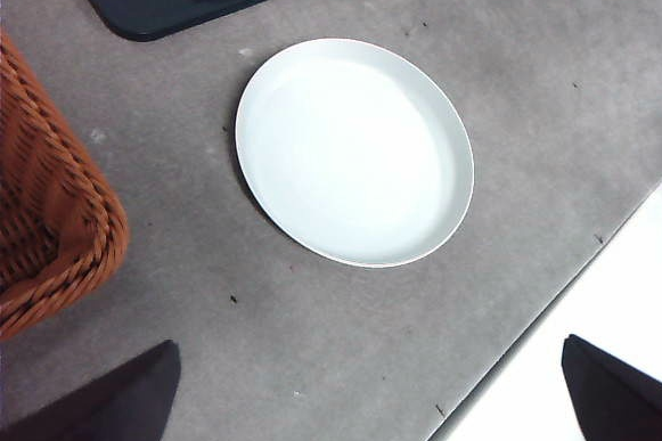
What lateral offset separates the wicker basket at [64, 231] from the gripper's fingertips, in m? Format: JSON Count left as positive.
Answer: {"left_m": 0.17}
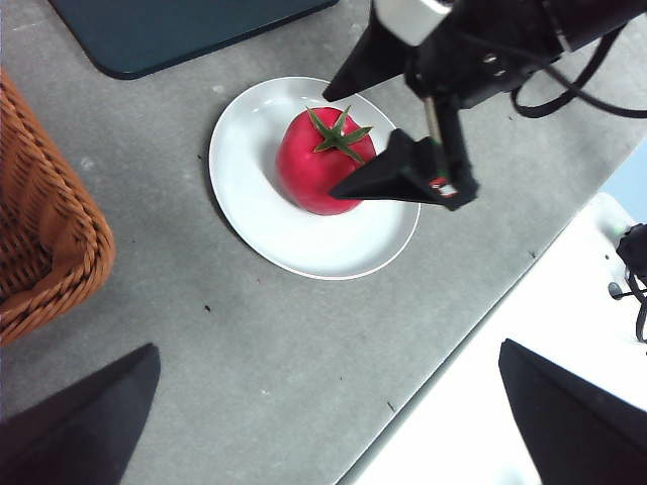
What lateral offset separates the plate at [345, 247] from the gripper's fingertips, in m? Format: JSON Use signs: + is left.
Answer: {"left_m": -0.01}
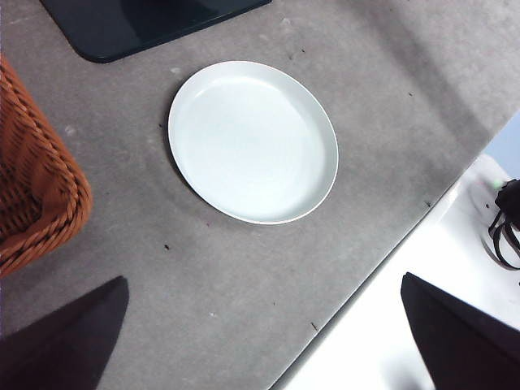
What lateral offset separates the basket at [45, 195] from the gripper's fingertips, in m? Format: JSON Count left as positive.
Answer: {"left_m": 0.17}
